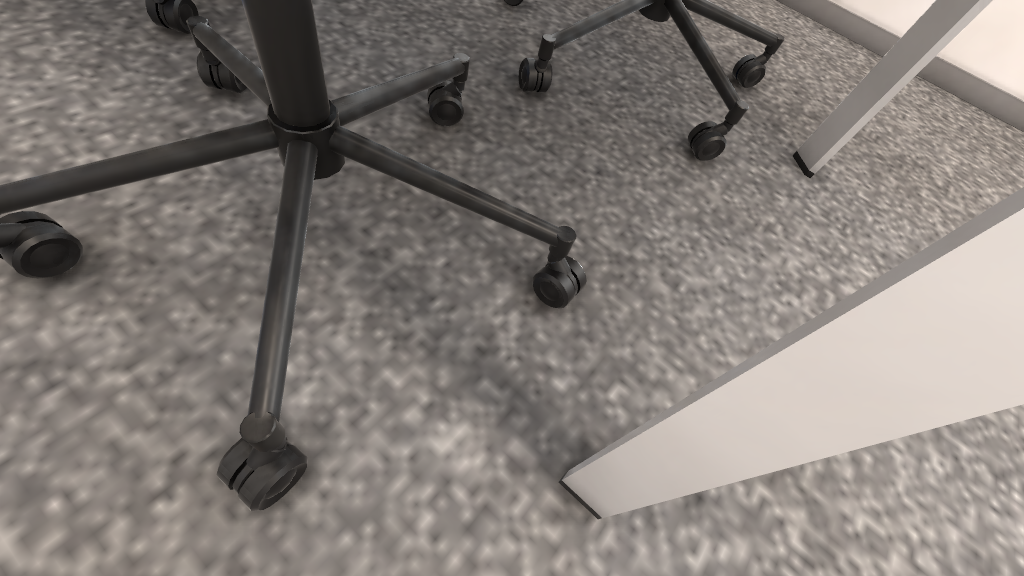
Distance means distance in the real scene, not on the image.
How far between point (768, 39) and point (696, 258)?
0.583m

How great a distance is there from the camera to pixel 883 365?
151 millimetres

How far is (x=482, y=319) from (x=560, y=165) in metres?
0.317

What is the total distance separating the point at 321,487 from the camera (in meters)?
0.392

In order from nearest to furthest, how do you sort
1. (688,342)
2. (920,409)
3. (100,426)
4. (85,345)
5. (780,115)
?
(920,409), (100,426), (85,345), (688,342), (780,115)

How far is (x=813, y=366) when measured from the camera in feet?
0.556

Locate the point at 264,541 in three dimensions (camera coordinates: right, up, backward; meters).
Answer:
(-0.207, -0.212, -0.363)

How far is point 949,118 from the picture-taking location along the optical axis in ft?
3.594

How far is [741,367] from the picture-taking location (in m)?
0.203

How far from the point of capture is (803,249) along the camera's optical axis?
0.705m

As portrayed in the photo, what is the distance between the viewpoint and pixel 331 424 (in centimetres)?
42.2

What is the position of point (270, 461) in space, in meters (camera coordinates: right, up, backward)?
(-0.193, -0.139, -0.347)

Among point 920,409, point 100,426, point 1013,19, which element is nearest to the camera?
point 920,409

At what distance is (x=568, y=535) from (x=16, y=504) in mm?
456

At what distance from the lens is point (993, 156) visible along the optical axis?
1.028 meters

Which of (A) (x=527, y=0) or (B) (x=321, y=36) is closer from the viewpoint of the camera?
(B) (x=321, y=36)

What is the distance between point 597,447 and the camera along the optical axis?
0.462 meters

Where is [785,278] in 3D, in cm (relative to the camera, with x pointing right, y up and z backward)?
(41.6, 1.4, -66.0)

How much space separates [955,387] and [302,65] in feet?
1.457

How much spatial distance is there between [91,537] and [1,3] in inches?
31.91

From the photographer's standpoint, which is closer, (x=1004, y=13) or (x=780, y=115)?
(x=780, y=115)

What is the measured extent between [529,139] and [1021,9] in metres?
1.297
